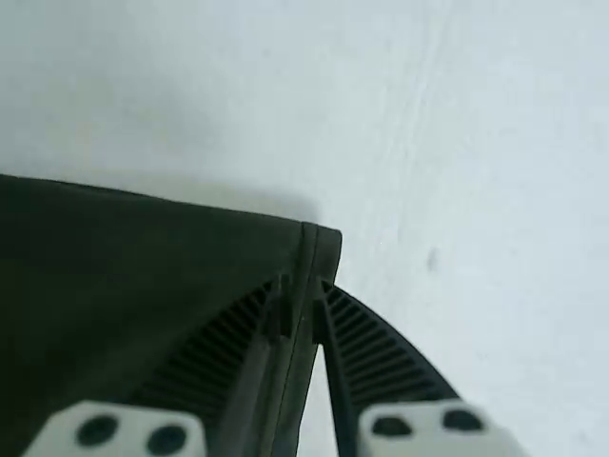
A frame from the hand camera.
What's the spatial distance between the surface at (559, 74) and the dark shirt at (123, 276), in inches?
8.8 inches
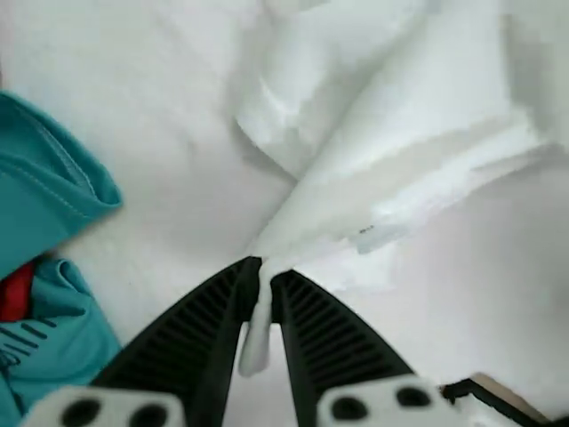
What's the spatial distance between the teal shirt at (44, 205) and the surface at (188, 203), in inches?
2.4 inches
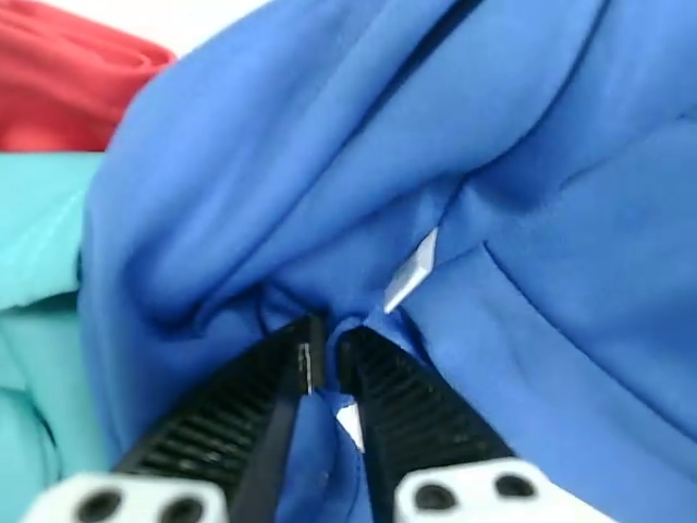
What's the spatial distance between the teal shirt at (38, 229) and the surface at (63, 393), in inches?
1.7 inches
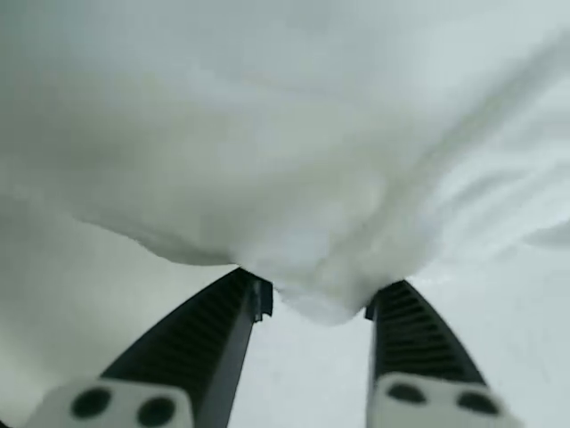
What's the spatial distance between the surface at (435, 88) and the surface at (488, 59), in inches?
0.6 inches
